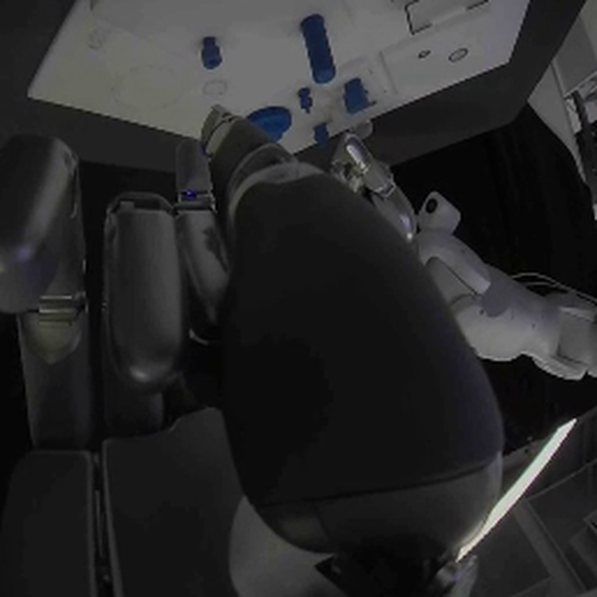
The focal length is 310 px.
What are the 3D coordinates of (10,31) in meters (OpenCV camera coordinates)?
(-0.182, -0.126, 0.107)

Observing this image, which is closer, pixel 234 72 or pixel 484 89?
pixel 234 72

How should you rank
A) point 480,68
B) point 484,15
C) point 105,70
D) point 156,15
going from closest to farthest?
point 156,15 < point 105,70 < point 484,15 < point 480,68

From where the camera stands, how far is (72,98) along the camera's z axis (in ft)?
0.620

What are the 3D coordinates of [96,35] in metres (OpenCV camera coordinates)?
(-0.130, -0.131, 0.140)

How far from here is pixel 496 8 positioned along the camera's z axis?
0.200 meters

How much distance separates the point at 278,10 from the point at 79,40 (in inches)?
5.31

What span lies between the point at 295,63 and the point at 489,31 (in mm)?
210

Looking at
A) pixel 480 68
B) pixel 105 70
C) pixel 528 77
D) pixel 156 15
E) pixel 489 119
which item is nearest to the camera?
pixel 156 15

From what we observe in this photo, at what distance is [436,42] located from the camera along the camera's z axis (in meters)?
0.241

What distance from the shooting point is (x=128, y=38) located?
153mm

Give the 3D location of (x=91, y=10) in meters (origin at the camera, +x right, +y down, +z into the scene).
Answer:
(-0.111, -0.120, 0.111)

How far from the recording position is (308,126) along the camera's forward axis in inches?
15.43

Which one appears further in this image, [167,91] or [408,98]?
[408,98]

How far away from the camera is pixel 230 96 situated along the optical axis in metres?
0.268

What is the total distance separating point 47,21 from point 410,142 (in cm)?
62.4

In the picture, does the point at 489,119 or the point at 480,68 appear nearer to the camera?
the point at 480,68

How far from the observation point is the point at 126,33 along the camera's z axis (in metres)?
0.149

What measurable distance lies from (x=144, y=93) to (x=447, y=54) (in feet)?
0.997

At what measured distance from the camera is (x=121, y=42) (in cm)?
15.5

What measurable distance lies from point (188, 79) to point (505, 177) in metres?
1.433

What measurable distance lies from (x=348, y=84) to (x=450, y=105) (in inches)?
10.24

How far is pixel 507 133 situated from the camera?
115.9 centimetres
